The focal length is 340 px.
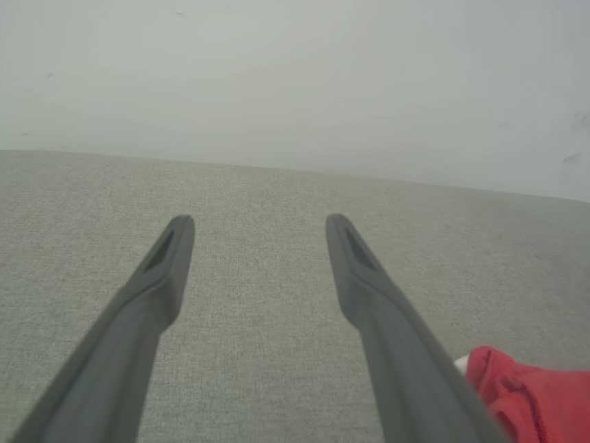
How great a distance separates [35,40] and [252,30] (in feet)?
1.15

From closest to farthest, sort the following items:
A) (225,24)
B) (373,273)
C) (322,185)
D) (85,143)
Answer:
(373,273) < (322,185) < (225,24) < (85,143)

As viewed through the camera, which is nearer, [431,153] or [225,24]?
[225,24]

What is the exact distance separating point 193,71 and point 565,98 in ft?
2.43

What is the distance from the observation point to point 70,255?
9.88 inches

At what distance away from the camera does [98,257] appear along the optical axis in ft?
0.84

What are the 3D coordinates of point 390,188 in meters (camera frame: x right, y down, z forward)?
(0.133, -0.047, 0.471)

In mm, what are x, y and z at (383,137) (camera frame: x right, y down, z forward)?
(178, -171, 672)

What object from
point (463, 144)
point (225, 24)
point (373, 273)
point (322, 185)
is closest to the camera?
point (373, 273)

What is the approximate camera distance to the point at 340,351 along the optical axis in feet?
0.76

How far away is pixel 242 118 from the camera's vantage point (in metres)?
0.61

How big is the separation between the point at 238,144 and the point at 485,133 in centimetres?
51.2

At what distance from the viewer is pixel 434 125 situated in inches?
26.58

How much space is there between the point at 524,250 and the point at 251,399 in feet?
1.13

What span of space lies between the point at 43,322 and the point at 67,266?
50mm

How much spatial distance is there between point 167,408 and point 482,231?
375mm

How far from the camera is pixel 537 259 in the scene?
1.224ft

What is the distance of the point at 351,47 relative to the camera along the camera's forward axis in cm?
56.4

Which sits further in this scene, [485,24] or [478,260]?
[485,24]

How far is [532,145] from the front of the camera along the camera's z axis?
742mm

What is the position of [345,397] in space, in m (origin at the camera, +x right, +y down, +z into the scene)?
(0.030, 0.105, 0.209)

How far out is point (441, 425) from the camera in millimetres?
54

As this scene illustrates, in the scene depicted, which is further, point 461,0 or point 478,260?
point 461,0
